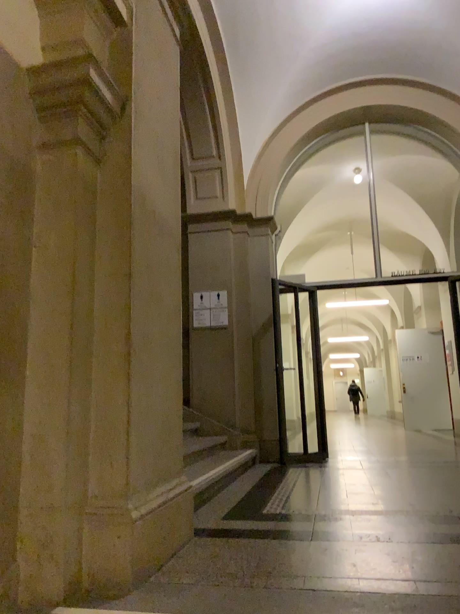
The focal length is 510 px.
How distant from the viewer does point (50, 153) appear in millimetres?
2045

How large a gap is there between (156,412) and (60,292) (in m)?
0.74

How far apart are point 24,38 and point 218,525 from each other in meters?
2.50

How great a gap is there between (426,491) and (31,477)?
263cm

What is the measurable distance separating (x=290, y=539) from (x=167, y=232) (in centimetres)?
164

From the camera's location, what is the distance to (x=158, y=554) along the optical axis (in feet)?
7.02

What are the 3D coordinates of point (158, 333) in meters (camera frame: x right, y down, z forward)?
(-0.34, 0.16, 2.45)

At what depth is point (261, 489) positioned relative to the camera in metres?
3.66

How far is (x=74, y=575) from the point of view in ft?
5.90

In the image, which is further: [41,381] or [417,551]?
[417,551]

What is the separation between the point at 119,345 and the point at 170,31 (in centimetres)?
195

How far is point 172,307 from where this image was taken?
2.64m

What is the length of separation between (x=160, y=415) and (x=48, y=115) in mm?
1391

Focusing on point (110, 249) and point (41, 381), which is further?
point (110, 249)

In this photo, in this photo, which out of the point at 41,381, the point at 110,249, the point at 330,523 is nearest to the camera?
the point at 41,381

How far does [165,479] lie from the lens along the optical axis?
7.74 ft

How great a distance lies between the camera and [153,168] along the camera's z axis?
8.69ft

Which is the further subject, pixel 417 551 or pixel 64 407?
pixel 417 551

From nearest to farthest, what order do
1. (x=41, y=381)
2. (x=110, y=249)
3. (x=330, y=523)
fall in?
(x=41, y=381)
(x=110, y=249)
(x=330, y=523)

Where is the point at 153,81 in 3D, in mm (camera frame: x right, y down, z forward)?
(-400, -1155, 2695)

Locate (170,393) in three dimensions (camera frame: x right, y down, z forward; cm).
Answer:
(-29, 46, 252)

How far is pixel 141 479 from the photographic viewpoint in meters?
2.06

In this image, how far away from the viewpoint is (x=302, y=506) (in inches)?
124
